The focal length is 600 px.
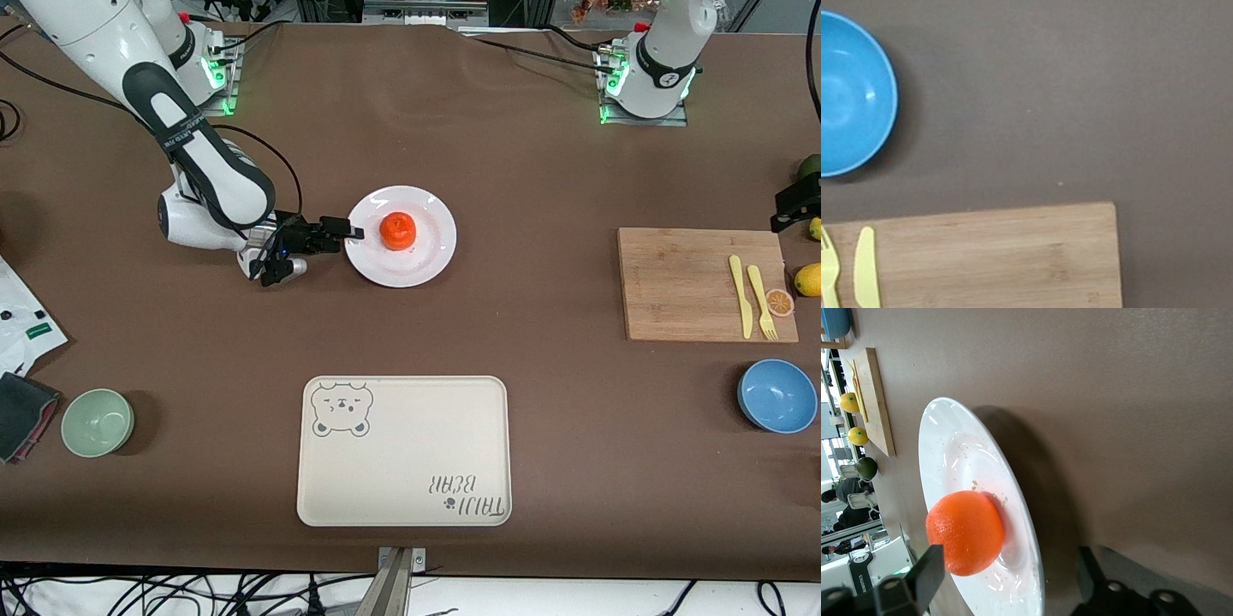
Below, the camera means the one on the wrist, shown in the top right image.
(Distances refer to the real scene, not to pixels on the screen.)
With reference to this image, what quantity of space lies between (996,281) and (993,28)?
0.753 feet

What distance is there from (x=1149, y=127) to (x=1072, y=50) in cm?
10.0

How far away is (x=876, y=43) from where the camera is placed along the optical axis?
51.2 cm

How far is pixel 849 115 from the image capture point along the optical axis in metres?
0.556

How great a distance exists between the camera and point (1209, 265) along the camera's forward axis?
55.9 cm

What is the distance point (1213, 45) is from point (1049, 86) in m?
0.156

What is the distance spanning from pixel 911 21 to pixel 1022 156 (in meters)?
0.157

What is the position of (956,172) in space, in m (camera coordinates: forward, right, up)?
(0.566, -0.065, -0.018)

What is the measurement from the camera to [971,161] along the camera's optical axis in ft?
1.855

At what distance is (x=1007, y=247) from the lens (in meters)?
0.551

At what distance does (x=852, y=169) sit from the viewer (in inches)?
22.36

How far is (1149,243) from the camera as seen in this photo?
561 mm

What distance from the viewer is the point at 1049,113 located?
22.19 inches

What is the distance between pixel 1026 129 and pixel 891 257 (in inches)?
6.74

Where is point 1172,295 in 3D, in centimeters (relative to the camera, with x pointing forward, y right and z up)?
(56.0, 14.0, -13.6)

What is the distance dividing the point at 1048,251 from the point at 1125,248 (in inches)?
2.96

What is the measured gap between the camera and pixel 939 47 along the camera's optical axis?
1.858 feet

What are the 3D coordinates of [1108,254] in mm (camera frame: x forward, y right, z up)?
(548, 76, -93)
